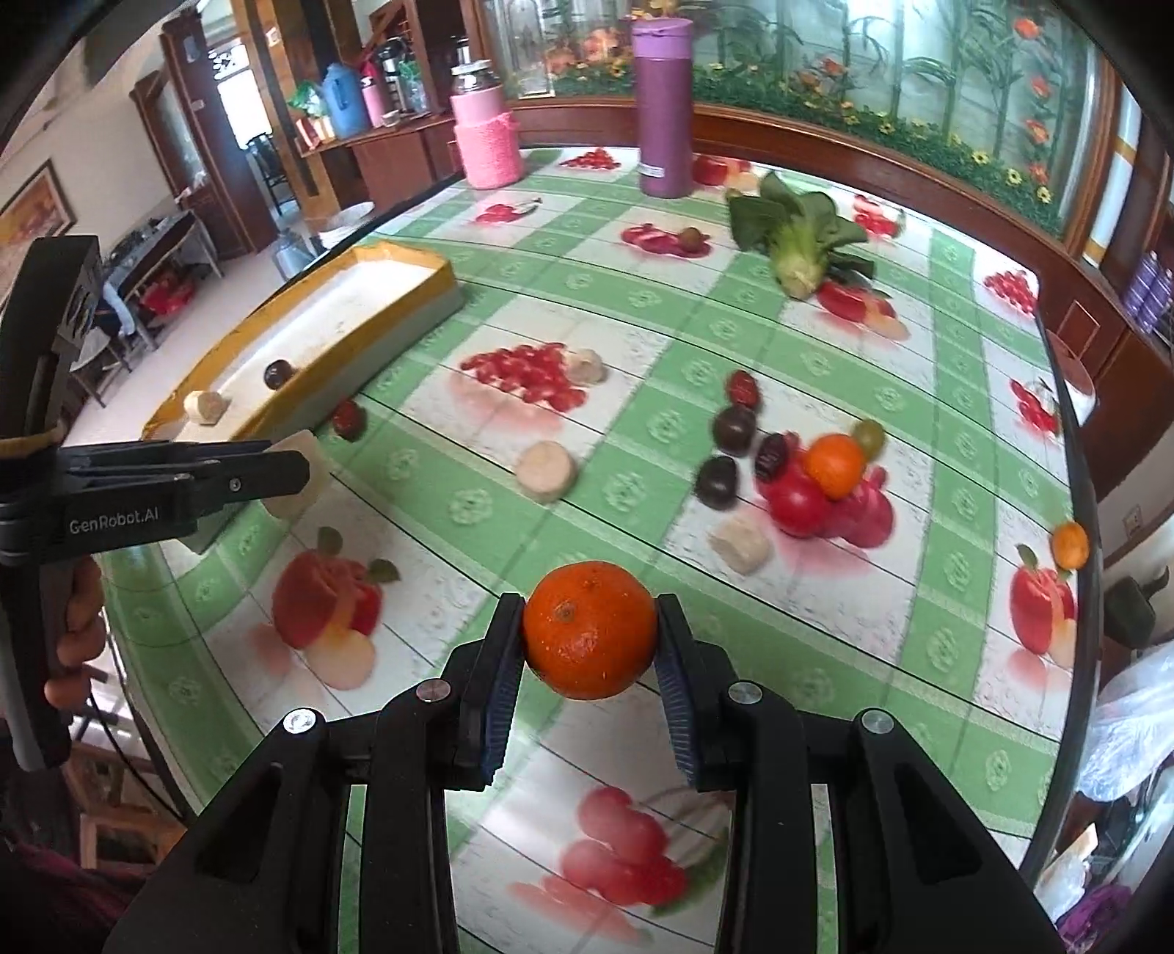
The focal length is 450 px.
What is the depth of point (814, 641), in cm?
18.0
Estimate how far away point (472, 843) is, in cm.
14.5
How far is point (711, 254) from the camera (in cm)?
35.1
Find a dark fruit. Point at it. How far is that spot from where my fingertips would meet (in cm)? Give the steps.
Where the fingertips would meet: pixel (587, 614), depth ≈ 12.9 cm
Dark fruit: pixel (715, 485), depth ≈ 21.1 cm
Forward = object depth - fingertip depth = 21.1 - 12.9 = 8.2 cm
Right of the fingertips ≈ 6.3 cm
Down from the fingertips ≈ -3.9 cm
Straight-line distance = √(forward² + right² + down²) = √(8.2² + 6.3² + (-3.9)²) = 11.1 cm
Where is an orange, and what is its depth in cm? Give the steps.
Pixel: (588, 621)
Edge pixels: (522, 630), (656, 630)
Size in the image = 656 - 522 = 134 px
Actual size ≈ 3.1 cm
Distance from the camera = focal length × actual size / size in the image = 450 × 3.1 / 134 = 10.4 cm
